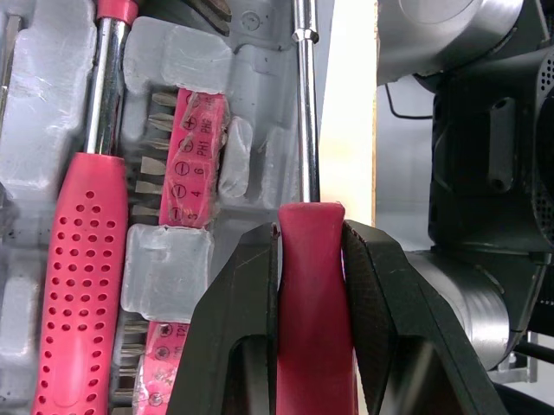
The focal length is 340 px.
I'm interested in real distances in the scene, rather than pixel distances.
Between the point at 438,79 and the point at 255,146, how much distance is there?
0.226 meters

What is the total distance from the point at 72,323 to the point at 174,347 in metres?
0.032

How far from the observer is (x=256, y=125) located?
125 millimetres

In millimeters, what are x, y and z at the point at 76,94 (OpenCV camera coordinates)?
(-65, -37, 109)

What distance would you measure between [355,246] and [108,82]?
0.095 m

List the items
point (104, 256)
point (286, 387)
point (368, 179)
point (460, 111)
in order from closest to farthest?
1. point (286, 387)
2. point (104, 256)
3. point (368, 179)
4. point (460, 111)

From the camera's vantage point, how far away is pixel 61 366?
104 millimetres

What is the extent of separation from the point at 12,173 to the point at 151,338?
2.71 inches

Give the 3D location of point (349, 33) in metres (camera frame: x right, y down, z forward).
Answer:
(0.031, -0.077, 0.150)

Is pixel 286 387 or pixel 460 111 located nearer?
pixel 286 387

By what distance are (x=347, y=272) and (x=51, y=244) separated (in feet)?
0.295

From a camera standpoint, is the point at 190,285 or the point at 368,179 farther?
the point at 368,179

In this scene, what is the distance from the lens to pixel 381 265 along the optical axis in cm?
7.1

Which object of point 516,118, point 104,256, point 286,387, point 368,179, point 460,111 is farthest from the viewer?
point 460,111

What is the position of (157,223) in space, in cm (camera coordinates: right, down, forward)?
(-4.2, 0.5, 11.7)

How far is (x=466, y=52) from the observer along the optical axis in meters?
0.250

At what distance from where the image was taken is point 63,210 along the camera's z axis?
0.343 ft

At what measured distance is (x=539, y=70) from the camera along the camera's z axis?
204 mm

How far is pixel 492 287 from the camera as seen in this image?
0.235 m

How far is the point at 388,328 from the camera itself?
0.197ft

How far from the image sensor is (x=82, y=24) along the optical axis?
0.359 feet

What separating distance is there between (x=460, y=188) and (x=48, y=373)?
263 millimetres

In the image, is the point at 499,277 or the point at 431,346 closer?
the point at 431,346
